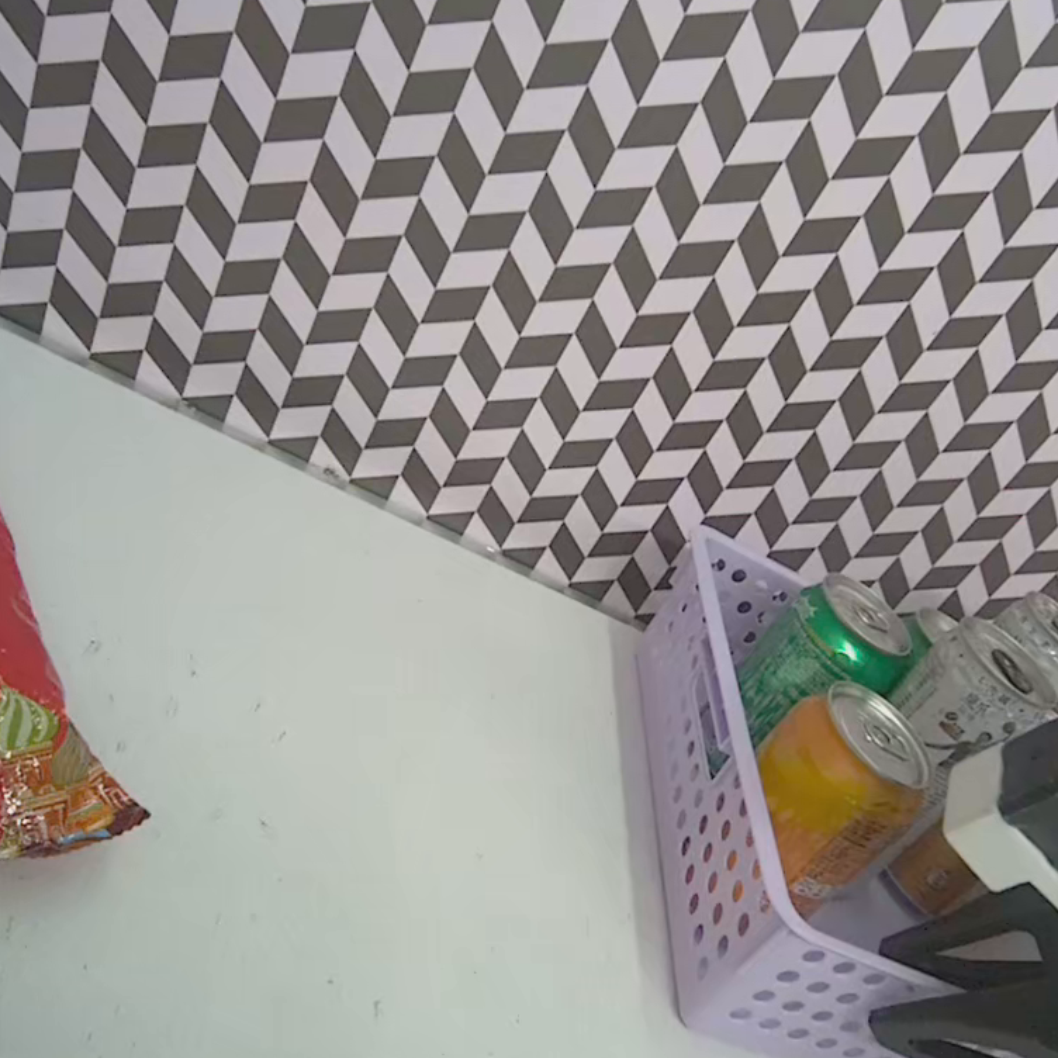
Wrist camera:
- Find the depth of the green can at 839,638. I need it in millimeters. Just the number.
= 482
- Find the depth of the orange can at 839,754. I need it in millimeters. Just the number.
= 395
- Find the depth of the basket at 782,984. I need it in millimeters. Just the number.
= 375
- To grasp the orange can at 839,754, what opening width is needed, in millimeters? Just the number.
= 74
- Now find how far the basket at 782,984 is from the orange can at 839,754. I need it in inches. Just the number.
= 3.5
